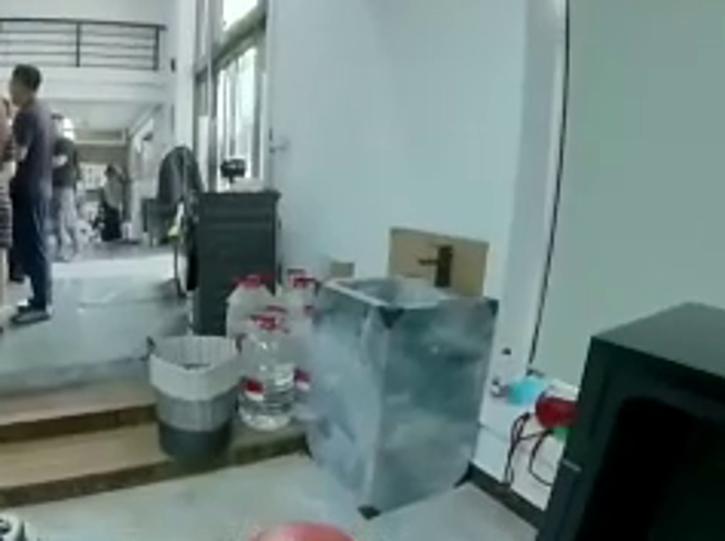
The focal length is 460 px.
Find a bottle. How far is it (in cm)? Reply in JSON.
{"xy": [267, 365], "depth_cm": 201.1}
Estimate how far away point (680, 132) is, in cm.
115.3
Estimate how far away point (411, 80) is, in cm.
192.0
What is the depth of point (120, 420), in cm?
196.3
